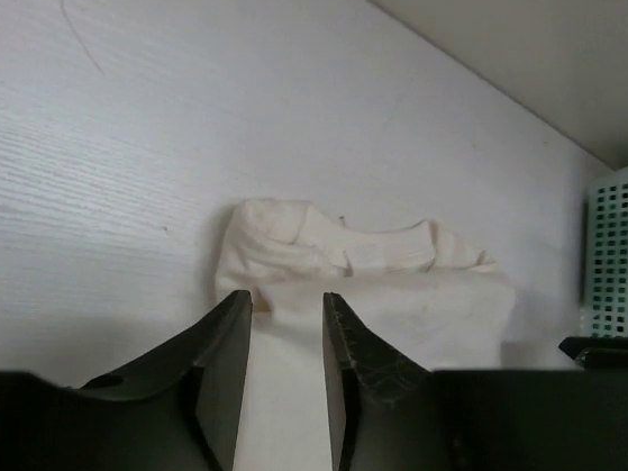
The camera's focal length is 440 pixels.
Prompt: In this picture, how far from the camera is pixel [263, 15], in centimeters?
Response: Looks like 28 cm.

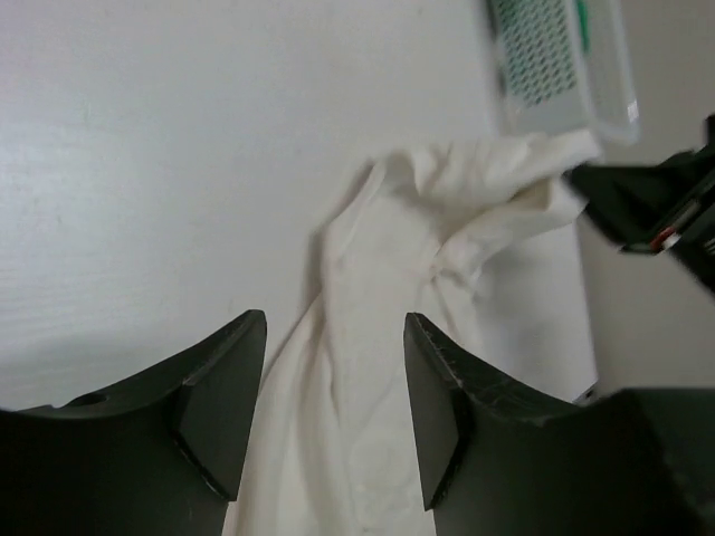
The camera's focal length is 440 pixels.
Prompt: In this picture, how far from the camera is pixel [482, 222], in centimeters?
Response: Looks like 39 cm.

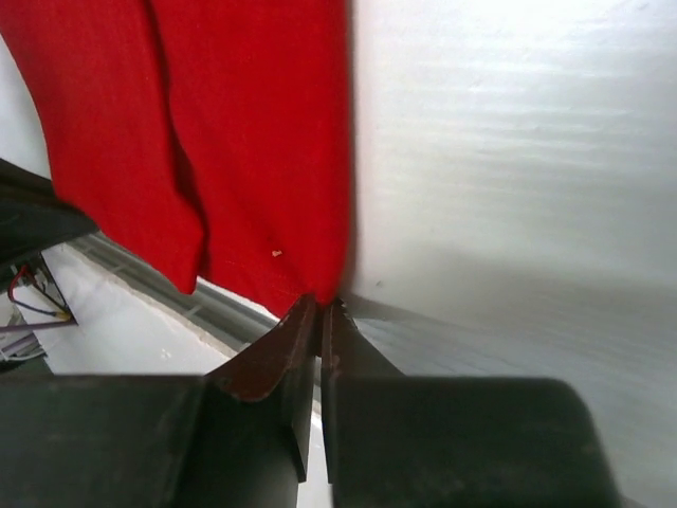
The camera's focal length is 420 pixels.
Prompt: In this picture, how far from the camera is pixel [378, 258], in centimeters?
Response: Looks like 13 cm.

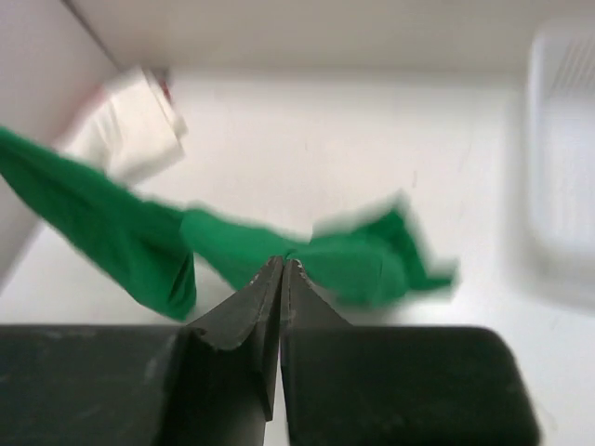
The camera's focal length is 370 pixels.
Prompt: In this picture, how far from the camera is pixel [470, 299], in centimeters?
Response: Looks like 50 cm.

